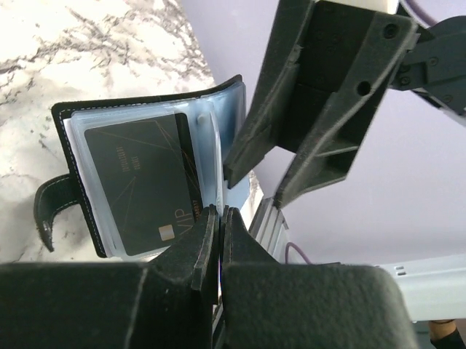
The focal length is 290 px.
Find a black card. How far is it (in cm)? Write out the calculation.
Location: (143, 158)
Edges: (105, 193), (196, 176)
Span in pixels = √((196 - 105)² + (193 - 176)²) = 93 px
Actual span ≈ 5.4 cm
Depth = focal length · actual span / span in pixels = 290 · 5.4 / 93 = 16.8 cm
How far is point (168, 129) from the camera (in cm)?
15.8
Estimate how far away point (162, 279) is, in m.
0.04
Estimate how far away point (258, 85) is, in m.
0.17
